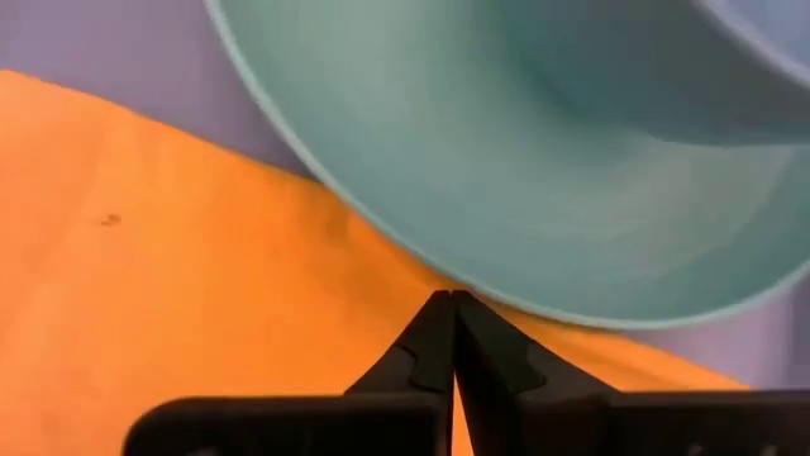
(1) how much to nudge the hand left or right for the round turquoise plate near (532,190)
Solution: right by 3.3 cm
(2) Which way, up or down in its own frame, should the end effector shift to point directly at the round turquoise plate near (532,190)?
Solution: up
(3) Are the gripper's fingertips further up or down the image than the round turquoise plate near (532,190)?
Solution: down
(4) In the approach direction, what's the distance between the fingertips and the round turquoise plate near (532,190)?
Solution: around 4.2 cm
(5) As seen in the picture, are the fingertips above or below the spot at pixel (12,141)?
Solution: below
